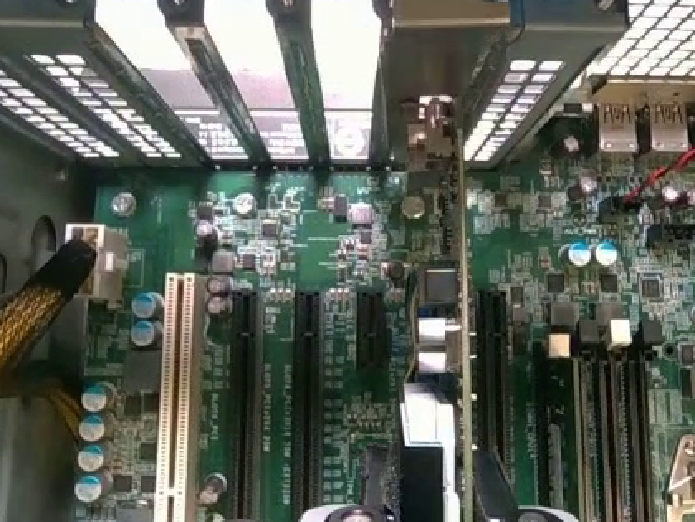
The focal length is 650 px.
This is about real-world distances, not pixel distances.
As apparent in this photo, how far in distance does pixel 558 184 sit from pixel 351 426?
110 millimetres

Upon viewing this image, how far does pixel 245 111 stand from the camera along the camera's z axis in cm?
17.4

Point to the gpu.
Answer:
(432, 332)

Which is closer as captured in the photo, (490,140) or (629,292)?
(490,140)

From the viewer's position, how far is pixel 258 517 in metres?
0.216

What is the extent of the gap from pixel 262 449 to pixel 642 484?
126 mm

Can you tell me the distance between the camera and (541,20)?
0.120 meters

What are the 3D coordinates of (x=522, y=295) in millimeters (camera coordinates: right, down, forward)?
(60, 12, 224)

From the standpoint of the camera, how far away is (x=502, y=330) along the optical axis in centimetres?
21.3

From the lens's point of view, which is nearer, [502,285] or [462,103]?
[462,103]

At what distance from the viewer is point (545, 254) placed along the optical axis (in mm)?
225

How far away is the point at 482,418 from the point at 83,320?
5.40 inches

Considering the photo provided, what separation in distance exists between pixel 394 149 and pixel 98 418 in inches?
4.97

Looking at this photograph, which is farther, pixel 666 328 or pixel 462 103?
pixel 666 328

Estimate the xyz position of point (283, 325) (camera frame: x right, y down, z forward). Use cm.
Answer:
(-2.1, 2.2, 22.3)

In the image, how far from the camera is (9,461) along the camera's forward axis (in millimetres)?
193

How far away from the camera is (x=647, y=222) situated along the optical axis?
22.5 centimetres

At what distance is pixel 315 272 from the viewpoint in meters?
0.225
